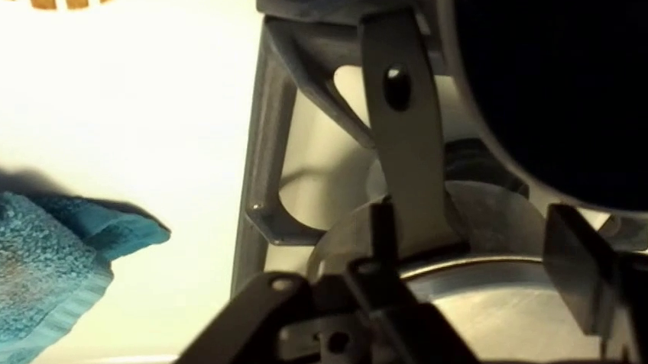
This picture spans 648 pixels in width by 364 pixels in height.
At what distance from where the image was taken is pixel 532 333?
0.24 metres

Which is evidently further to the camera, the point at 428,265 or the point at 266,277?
the point at 428,265

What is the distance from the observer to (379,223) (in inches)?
5.86

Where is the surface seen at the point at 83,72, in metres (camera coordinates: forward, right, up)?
(0.237, -0.097, 0.045)

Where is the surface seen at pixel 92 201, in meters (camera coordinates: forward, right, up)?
(0.290, -0.114, -0.010)

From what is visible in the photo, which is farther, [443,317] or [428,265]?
[428,265]

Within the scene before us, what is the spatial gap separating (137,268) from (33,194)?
0.07 m

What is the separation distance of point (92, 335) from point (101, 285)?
110 millimetres

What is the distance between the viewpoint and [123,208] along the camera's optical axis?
11.74 inches

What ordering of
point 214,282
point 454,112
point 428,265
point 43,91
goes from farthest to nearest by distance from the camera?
point 214,282, point 454,112, point 43,91, point 428,265

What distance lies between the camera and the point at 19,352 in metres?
0.31

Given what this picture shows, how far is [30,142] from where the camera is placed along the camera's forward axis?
261mm

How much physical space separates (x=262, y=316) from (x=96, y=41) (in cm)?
16.3

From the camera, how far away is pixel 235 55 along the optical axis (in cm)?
23.8

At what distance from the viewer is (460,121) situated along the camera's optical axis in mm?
301

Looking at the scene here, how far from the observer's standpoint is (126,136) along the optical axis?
26.4 cm

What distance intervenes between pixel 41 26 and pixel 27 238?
9.2 cm

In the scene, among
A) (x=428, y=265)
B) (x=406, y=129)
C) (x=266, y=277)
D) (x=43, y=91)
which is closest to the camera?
(x=266, y=277)

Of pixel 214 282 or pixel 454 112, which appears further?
pixel 214 282

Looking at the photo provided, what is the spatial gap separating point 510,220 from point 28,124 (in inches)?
8.48

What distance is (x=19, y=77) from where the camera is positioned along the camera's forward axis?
0.24m

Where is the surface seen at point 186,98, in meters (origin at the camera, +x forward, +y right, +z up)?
(0.252, -0.060, 0.037)

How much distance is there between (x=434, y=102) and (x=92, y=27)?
13.9cm
